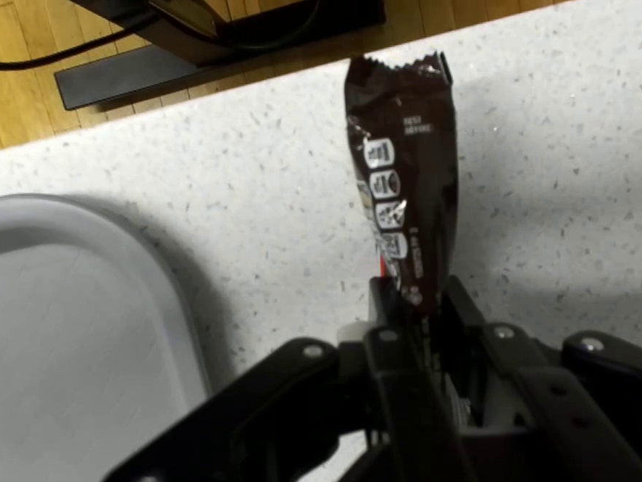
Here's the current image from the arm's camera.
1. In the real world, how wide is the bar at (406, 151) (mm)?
26 mm wide.
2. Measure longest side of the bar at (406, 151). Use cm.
Maybe 6.3 cm.
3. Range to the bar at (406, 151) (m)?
The camera is 0.133 m from the bar at (406, 151).
